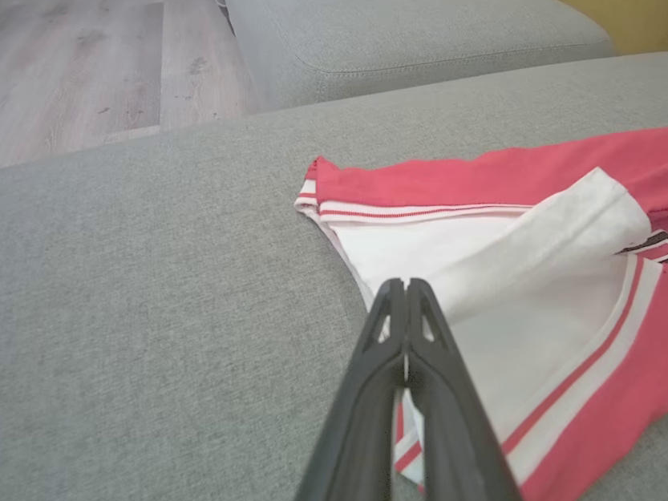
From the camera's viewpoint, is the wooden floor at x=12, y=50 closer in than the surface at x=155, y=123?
Nope

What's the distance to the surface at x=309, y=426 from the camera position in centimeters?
~15.4 centimeters

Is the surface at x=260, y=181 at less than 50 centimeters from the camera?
Yep

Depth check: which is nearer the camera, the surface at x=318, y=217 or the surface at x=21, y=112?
The surface at x=318, y=217

